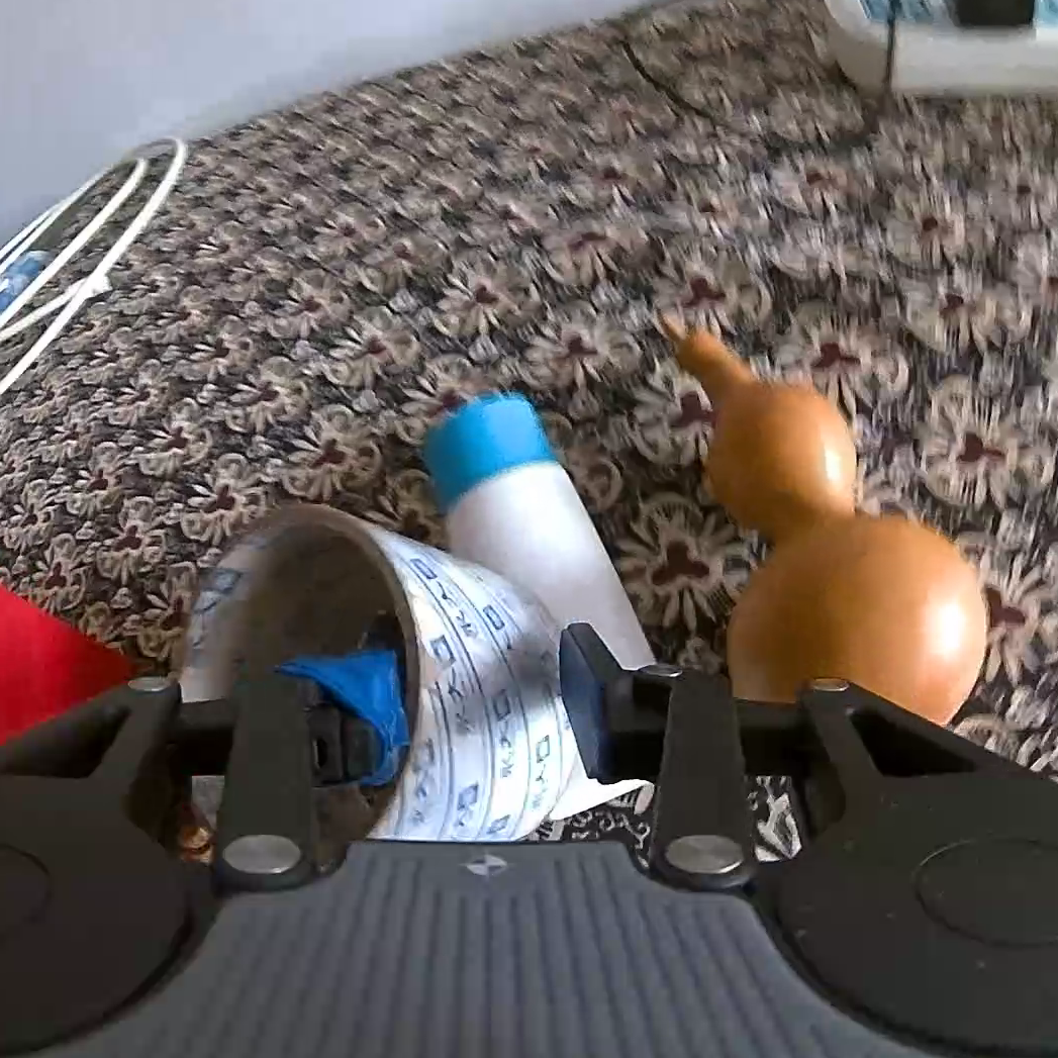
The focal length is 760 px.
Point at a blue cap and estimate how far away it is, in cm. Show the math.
Pixel: (493, 433)
Opposite edges: (427, 471), (539, 418)
Span in the image = sqrt((539 - 427)^2 + (471 - 418)^2) = 124 px
Physical span: about 3.7 cm
Distance from the camera = focal length * physical span / span in the image = 760 * 3.7 / 124 = 22.7 cm
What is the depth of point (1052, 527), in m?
0.17
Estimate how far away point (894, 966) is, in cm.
4.0
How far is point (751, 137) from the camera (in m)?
0.29
